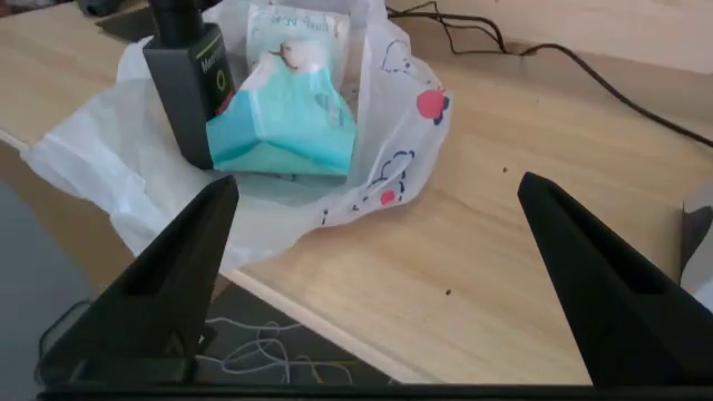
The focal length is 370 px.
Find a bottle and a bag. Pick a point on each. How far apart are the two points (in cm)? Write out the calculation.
Bottle: pixel (192, 82), depth ~ 23.3 cm
Bag: pixel (368, 167), depth ~ 24.2 cm
Difference across the image ~ 12.5 cm
Depth difference = 24.2 - 23.3 = 0.9 cm
Straight-line distance = sqrt(difference across the image**2 + depth difference**2) = sqrt(12.5**2 + 0.9**2) = 12.5 cm
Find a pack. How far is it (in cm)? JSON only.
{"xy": [289, 117], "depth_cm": 23.7}
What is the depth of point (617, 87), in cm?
38.9
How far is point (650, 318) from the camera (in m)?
0.070
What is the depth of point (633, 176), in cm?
28.6
